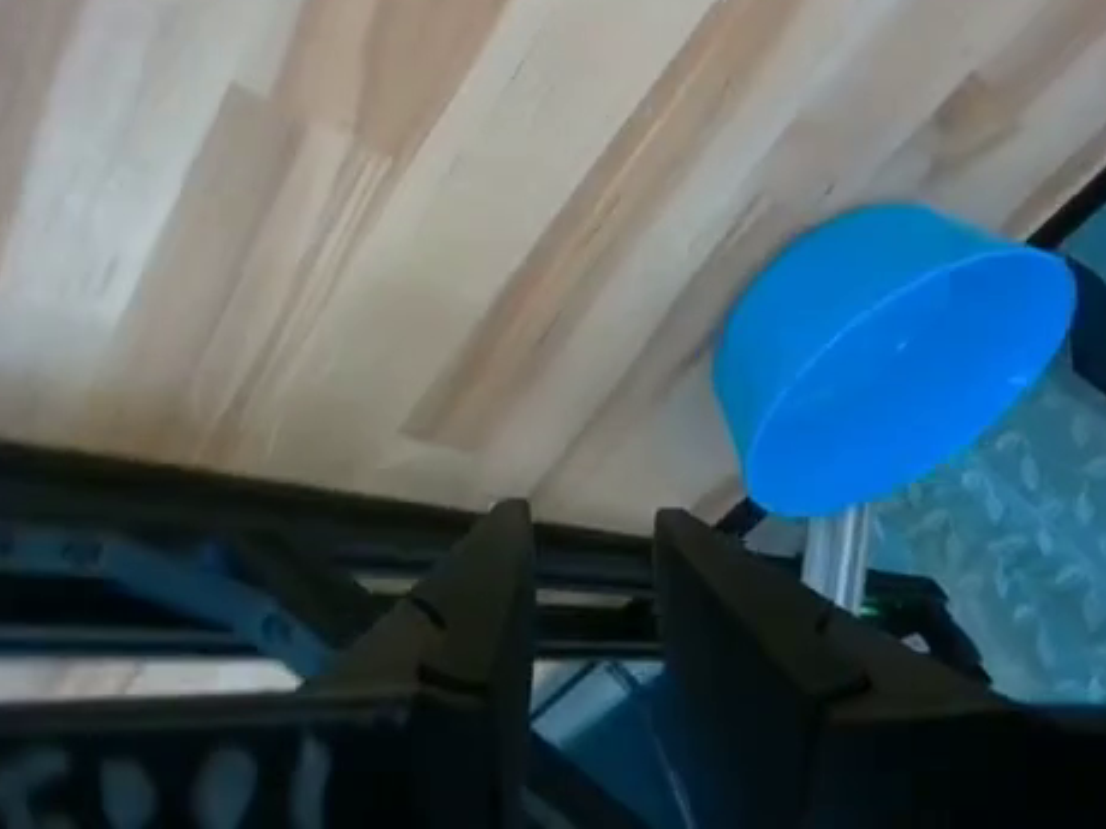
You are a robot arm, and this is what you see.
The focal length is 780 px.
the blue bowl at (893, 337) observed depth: 11 in
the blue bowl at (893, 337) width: 4 in
